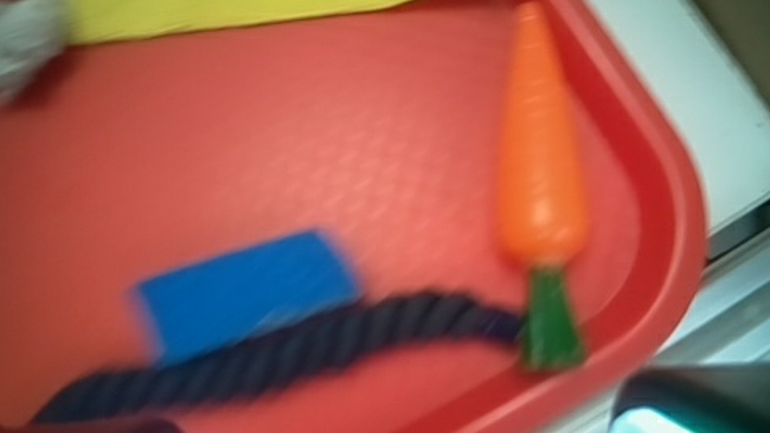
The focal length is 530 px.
Considering the gripper fingers open to 4 centimeters, is the small blue block at pixel (226, 299) narrow enough to fit between them? Yes or no?
yes
Picture the camera frozen in place: which way must the small blue block at pixel (226, 299) move to reach the horizontal centre of the image?
right
right or left: where does the carrot have to go to get to the small blue block at pixel (226, 299)?
left
With the red tray at pixel (148, 157) as the goal, is the required motion of the carrot to the left or to the right in the image?
left
